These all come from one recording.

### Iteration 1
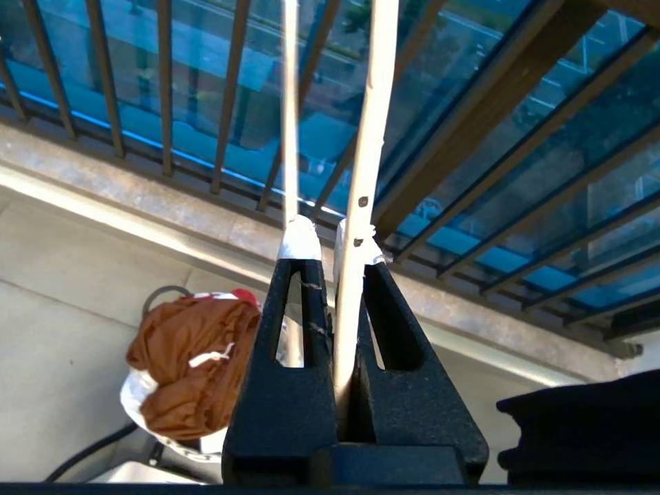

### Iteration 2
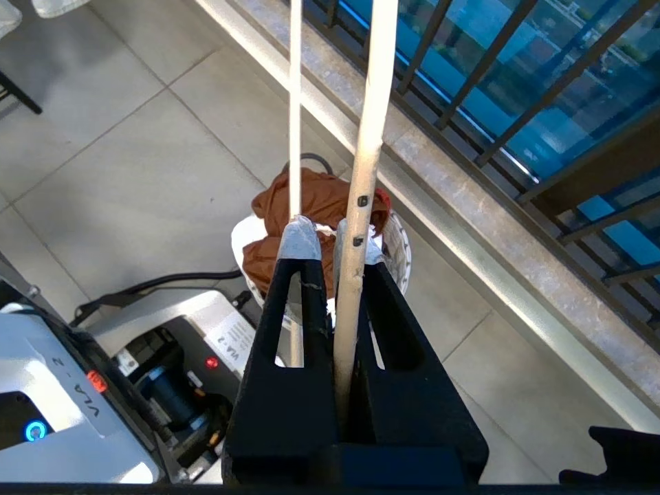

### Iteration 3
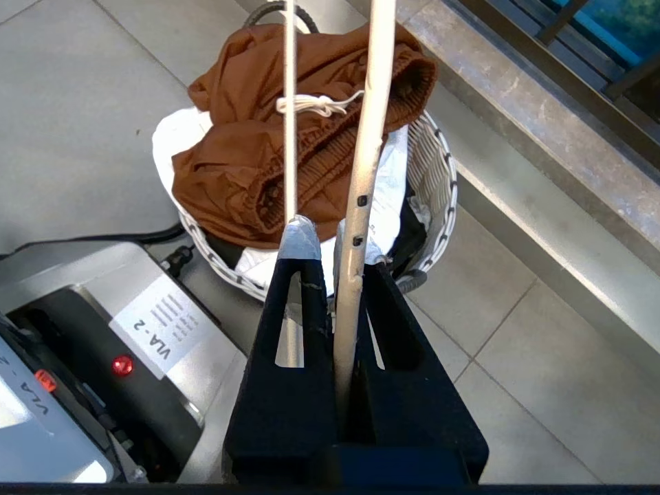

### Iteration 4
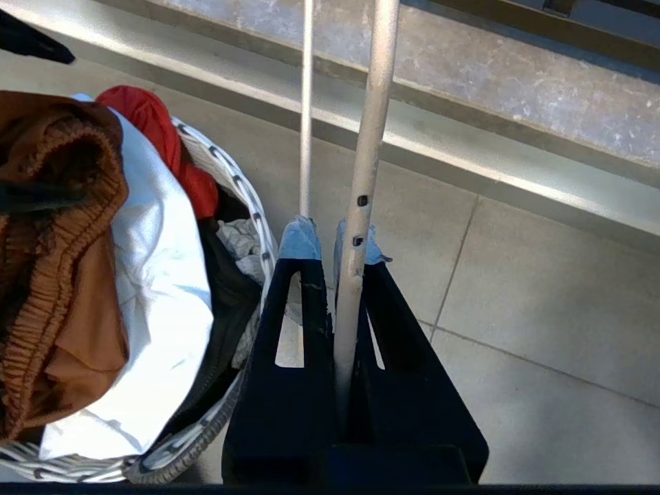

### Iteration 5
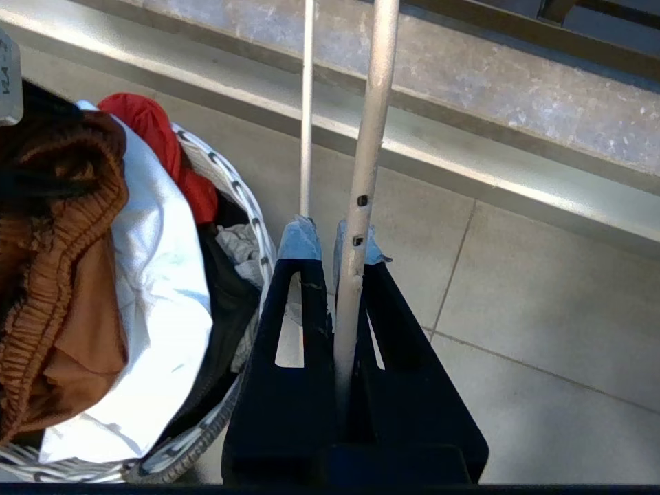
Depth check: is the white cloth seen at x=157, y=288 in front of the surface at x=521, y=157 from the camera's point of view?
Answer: yep
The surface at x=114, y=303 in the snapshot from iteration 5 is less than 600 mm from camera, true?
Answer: yep
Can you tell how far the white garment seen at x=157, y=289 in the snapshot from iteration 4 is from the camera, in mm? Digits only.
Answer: 386
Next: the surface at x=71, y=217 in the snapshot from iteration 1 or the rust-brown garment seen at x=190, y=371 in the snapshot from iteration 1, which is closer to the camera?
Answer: rust-brown garment seen at x=190, y=371 in the snapshot from iteration 1
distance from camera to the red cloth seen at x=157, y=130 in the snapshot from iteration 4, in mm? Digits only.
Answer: 398
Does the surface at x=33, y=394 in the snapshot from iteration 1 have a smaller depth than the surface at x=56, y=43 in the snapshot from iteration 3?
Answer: nope
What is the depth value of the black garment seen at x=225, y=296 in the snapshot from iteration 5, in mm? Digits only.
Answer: 421
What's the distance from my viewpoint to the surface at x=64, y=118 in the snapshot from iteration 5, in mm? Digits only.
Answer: 291
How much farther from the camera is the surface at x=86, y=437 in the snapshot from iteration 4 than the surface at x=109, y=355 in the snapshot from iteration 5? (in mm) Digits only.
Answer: 56
